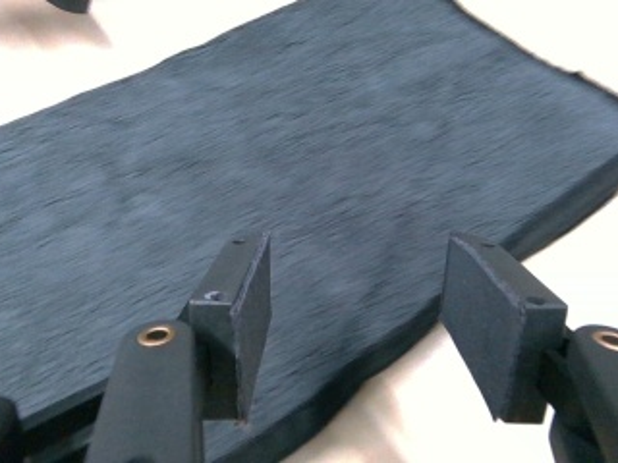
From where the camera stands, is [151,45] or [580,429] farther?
[151,45]

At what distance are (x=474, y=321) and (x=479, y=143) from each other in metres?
0.121

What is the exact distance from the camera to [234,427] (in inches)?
4.83

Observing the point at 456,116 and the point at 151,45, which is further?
the point at 151,45

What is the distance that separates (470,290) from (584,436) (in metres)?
0.032

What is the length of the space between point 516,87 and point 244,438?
19.3cm

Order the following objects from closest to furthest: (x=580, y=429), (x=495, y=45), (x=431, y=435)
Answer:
(x=580, y=429) → (x=431, y=435) → (x=495, y=45)

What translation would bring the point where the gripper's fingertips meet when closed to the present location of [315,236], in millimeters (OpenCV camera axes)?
(-8, -5, 45)

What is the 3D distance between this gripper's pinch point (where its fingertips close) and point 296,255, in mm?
44

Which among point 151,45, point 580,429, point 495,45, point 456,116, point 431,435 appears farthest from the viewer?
point 151,45

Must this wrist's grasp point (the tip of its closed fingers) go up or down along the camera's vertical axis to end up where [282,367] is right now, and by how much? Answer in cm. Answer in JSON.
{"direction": "down", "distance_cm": 3.6}

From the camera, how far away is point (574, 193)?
0.163 m

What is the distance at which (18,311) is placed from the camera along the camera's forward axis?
0.491 ft

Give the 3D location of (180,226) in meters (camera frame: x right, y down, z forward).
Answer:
(-0.050, -0.002, 0.165)

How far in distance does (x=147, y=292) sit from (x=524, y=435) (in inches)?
5.12

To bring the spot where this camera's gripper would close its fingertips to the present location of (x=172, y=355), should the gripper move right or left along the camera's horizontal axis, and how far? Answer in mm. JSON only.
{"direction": "left", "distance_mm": 32}

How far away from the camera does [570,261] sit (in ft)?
0.492

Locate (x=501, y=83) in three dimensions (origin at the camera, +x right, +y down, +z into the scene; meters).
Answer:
(0.094, -0.072, 0.202)

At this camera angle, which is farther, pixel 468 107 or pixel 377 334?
pixel 468 107

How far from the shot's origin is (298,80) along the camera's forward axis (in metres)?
0.207

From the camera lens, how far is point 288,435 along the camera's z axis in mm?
126

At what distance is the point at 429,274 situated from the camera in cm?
14.9

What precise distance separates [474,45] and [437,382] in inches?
6.81

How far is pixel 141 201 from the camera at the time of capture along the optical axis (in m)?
0.174

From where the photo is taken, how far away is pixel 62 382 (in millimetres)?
134

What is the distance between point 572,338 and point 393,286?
0.266 feet

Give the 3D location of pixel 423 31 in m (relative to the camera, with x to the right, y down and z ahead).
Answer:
(0.061, -0.107, 0.222)
